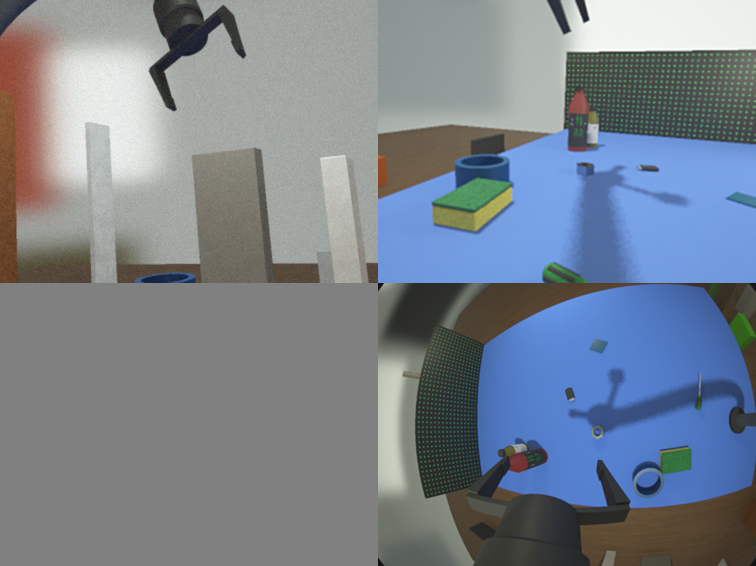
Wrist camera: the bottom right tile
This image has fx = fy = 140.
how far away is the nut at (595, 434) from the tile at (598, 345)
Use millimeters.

Roughly 317 millimeters in a straight line.

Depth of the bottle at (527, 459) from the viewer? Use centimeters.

I'd say 42.9 centimeters.

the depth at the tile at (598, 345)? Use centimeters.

Depth: 45.5 centimeters.

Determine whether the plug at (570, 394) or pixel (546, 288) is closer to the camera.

Should be the plug at (570, 394).

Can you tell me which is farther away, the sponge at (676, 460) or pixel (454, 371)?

I'd go with pixel (454, 371).

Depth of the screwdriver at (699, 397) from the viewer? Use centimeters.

The depth is 30.2 centimeters.

